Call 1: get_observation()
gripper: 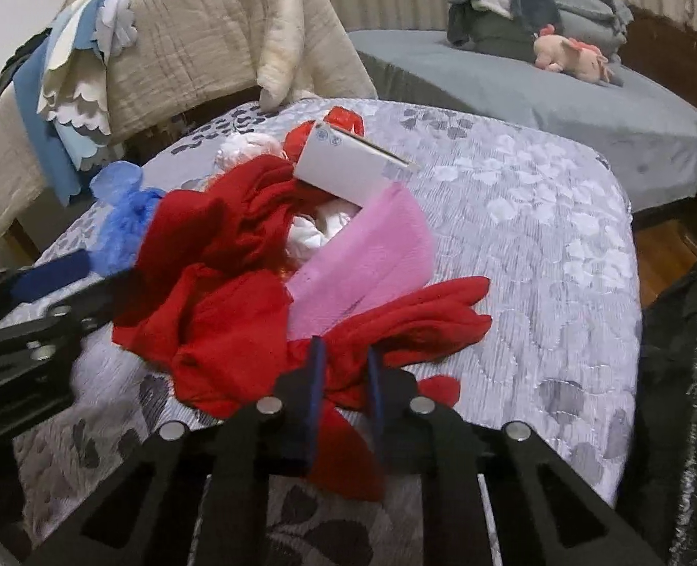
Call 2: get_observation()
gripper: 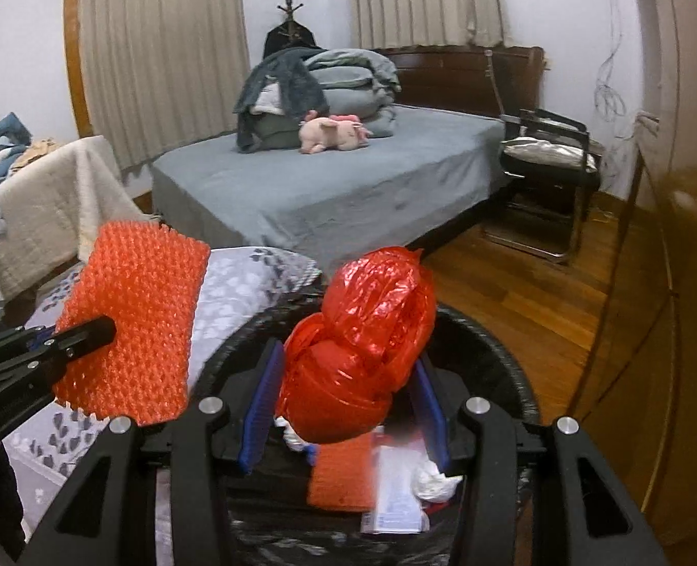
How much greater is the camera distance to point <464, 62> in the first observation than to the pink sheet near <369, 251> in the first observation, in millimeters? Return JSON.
{"estimate_mm": 569}
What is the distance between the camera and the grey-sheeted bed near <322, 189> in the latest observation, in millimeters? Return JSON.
{"estimate_mm": 897}
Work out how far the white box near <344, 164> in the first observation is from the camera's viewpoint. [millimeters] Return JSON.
{"estimate_mm": 140}
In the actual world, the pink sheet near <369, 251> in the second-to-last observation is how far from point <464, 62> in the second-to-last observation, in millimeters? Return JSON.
{"estimate_mm": 902}
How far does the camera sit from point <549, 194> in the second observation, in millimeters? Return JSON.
{"estimate_mm": 1595}
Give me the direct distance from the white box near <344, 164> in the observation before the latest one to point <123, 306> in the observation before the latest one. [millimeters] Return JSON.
{"estimate_mm": 119}
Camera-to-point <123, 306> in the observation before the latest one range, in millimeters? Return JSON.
{"estimate_mm": 110}
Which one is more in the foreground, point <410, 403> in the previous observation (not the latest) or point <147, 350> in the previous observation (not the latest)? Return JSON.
{"estimate": "point <410, 403> in the previous observation (not the latest)"}
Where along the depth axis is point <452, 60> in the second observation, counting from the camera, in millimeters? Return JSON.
{"estimate_mm": 1856}
